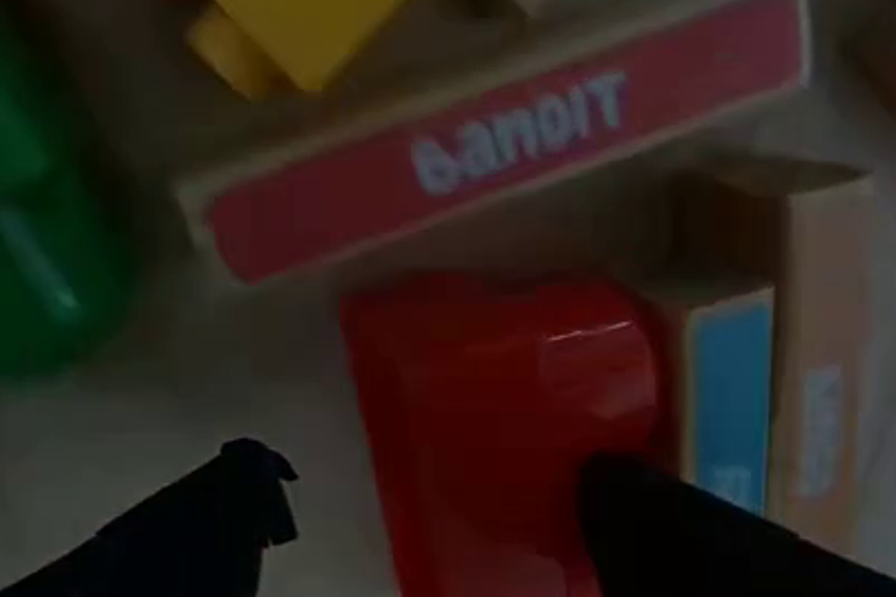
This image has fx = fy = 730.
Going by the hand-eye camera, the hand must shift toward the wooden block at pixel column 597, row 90 up.
